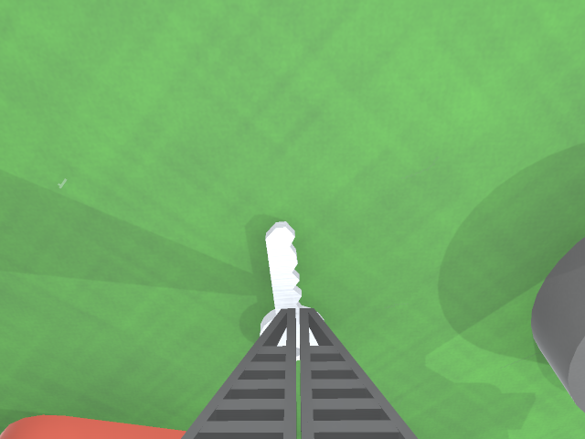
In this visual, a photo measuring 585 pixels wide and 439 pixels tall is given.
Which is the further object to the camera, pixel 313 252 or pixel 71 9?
pixel 313 252

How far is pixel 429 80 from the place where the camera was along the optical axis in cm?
8.6

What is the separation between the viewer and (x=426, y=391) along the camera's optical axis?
141mm

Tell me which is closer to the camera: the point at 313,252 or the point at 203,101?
the point at 203,101

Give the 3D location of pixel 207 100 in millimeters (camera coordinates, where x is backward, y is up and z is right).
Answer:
(-87, 25, -18)

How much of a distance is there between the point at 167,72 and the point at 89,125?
2.1 cm

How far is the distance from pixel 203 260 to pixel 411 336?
66 millimetres

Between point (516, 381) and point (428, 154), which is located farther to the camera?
point (516, 381)

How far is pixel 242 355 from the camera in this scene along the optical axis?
0.423 ft

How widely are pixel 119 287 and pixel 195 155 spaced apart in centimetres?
4.6

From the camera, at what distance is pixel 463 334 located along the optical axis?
126 millimetres

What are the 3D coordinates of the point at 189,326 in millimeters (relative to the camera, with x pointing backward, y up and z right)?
(-122, -31, -30)

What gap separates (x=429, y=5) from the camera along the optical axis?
79 millimetres

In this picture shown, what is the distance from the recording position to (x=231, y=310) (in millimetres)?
119

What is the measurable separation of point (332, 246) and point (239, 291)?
2.9cm

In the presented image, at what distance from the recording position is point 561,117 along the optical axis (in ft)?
0.298

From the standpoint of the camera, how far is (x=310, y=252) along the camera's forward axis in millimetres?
109
